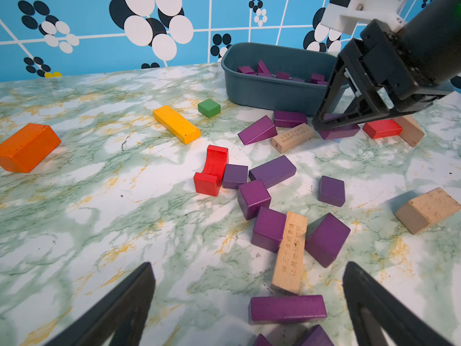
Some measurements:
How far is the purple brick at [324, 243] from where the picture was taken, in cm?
19.7 cm
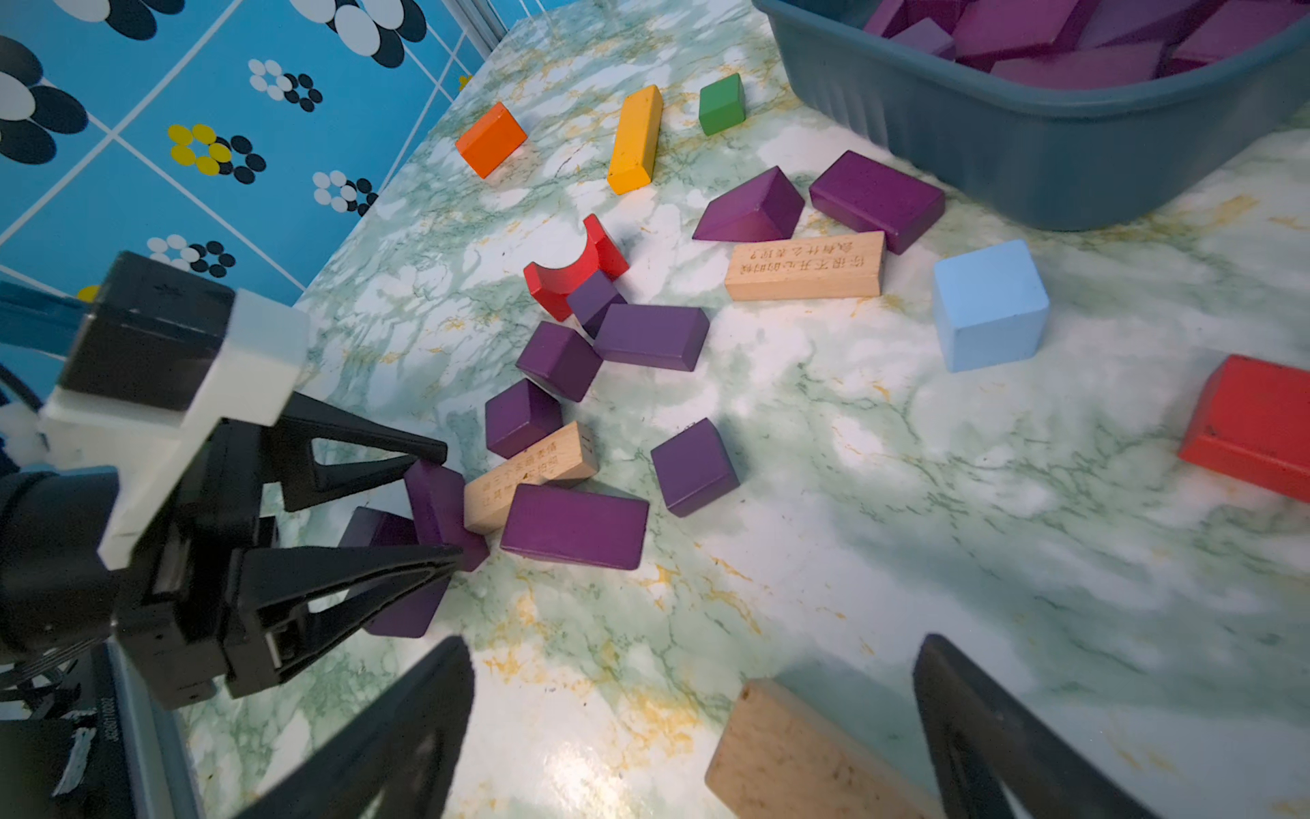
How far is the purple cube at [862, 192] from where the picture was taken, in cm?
22.4 cm
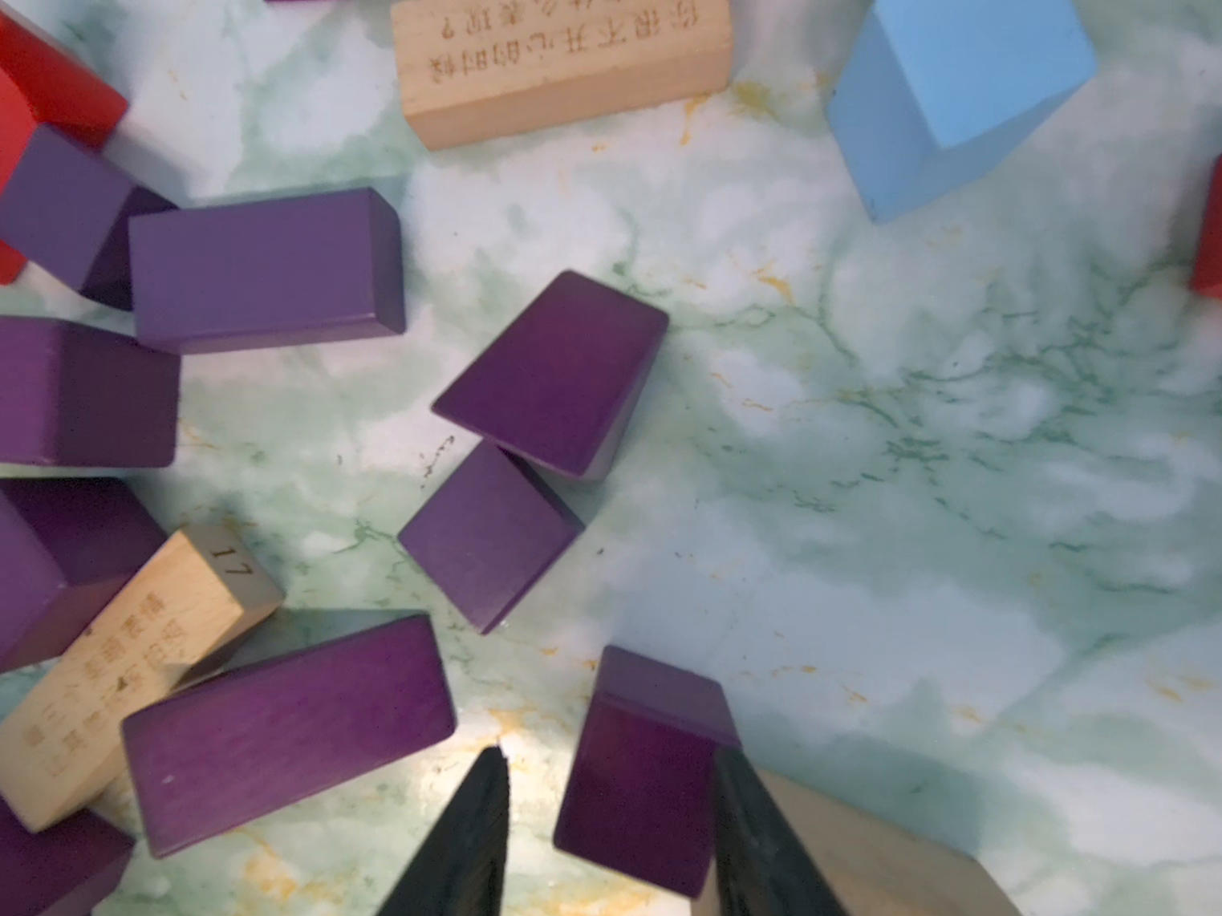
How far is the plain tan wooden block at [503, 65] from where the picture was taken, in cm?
12.2 cm
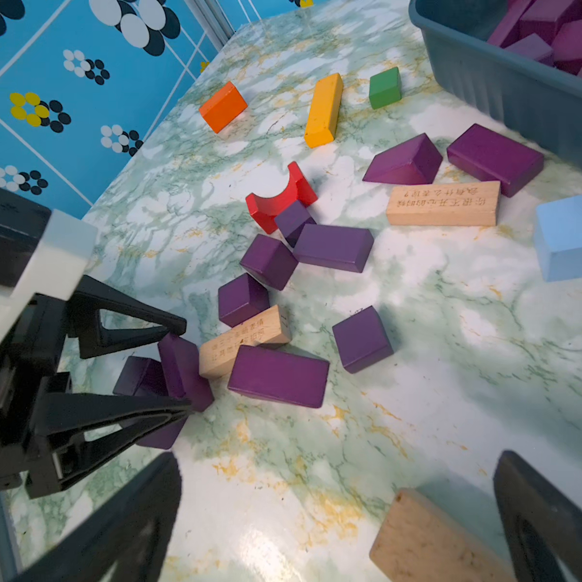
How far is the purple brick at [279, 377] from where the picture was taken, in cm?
23.3 cm
